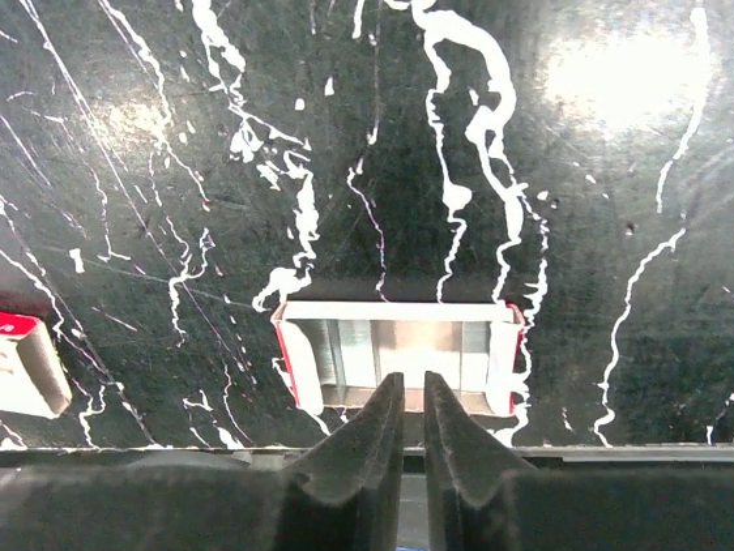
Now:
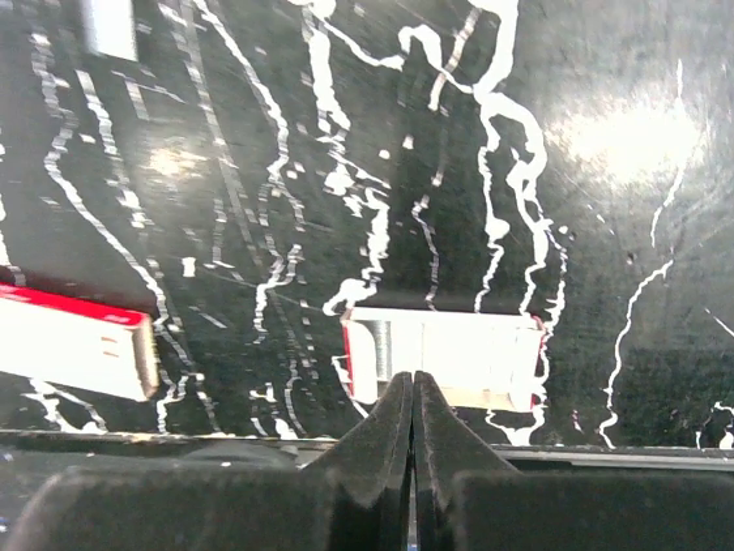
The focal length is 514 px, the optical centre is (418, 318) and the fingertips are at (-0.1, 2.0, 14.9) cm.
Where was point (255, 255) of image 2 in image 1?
[154, 243]
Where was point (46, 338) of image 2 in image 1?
out of view
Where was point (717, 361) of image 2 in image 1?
out of view
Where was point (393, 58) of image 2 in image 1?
out of view
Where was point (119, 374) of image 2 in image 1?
[15, 390]
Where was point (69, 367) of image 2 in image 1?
out of view
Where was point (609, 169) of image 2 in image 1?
[601, 112]
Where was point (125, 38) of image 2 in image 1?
out of view
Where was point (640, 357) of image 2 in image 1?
[642, 346]
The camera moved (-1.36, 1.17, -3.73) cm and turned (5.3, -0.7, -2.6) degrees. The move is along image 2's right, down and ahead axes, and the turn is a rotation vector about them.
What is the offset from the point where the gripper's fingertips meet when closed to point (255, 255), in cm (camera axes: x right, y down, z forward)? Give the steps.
Match in image 1: (154, 243)
Lens distortion: small
Corrected for the turn = (154, 243) rotated by (-5.3, 0.7, 2.6) degrees = (167, 280)
Parallax in x = 167 - 255 = -88 px
Pixels from centre = 167 - 418 = -251 px
Depth = (focal length × move right - pixels from centre × move ahead) / parallax = (514 × (-1.36) - (-251) × (-3.73)) / (-88) = (-699.04 - 936.23) / (-88) = -1635.27 / (-88) = 18.6 cm
Right of the camera = (x - centre x) × depth / focal length = (255 - 418) × 18.6 / 514 = -5.9 cm
Down from the camera = (y - centre y) × depth / focal length = (255 - 318) × 18.6 / 514 = -2.3 cm
From the fingertips = (right, down, depth) - fingertips = (-5.9, -2.3, 18.6) - (-0.1, 2.0, 14.9) = (-5.8, -4.3, 3.7) cm
Between the fingers? no
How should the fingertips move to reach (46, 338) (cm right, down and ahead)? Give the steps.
Match in image 1: out of view, so can't triangulate
Depth ≈ 20.4 cm
Right of the camera ≈ -15.0 cm
Down from the camera ≈ 0.8 cm
From the fingertips = (right, down, depth) - fingertips = (-15.0, 0.8, 20.4) - (-0.1, 2.0, 14.9) = (-14.9, -1.2, 5.5) cm
Between the fingers? no
